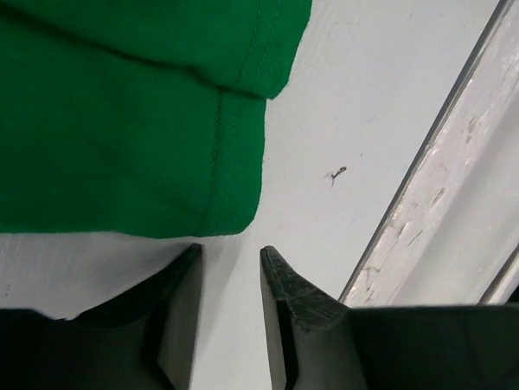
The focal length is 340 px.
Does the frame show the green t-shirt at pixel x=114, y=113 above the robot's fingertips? yes
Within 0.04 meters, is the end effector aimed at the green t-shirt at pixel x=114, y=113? no
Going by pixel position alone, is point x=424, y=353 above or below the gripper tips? below
